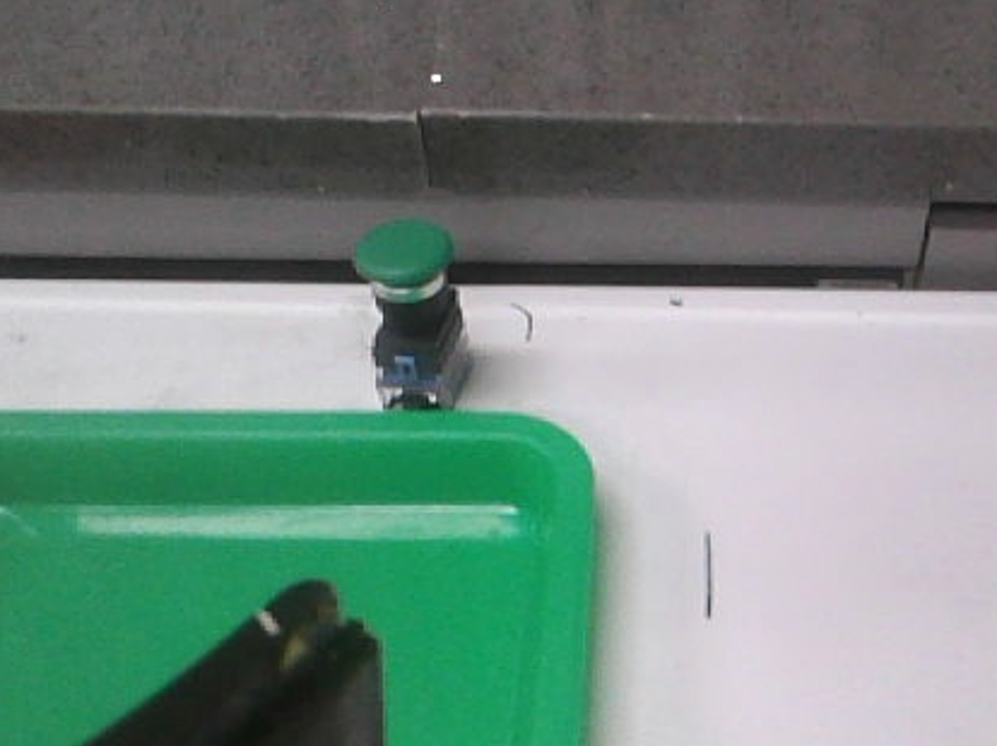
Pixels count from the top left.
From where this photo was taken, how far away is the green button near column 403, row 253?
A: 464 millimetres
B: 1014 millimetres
A
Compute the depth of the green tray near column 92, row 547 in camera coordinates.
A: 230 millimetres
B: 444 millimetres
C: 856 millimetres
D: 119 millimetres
B
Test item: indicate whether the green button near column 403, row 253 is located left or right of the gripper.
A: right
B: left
B
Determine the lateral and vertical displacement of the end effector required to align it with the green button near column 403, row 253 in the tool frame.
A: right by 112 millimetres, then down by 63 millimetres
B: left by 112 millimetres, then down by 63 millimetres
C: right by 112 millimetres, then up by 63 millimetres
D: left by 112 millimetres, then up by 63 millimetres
B
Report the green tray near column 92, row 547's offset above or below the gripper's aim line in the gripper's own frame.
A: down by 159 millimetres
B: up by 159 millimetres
A
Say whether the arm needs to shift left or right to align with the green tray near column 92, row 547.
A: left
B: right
A
